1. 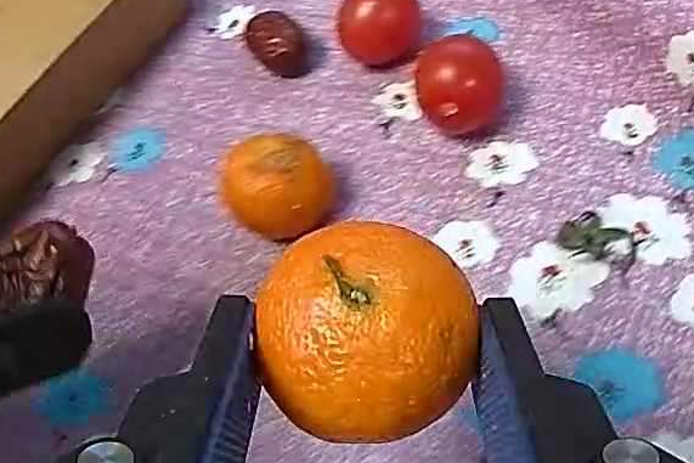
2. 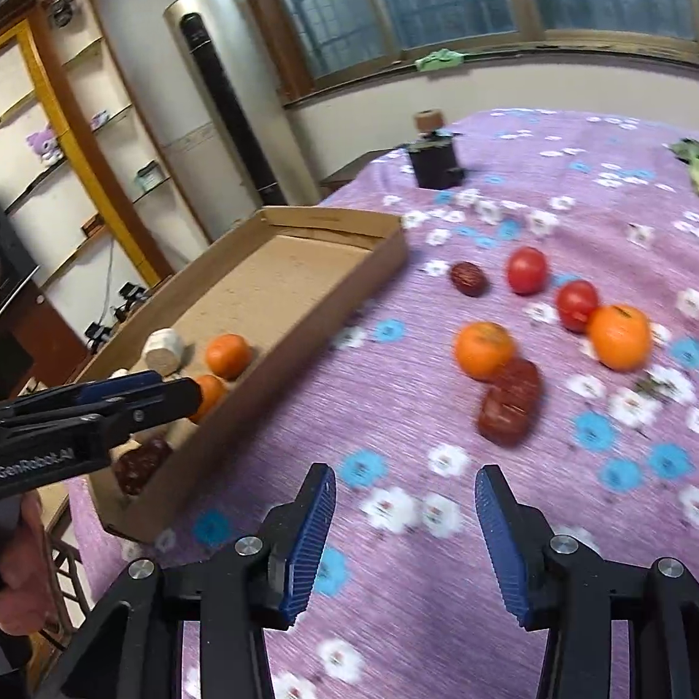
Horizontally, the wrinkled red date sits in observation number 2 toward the right.
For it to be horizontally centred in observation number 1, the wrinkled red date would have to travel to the right.
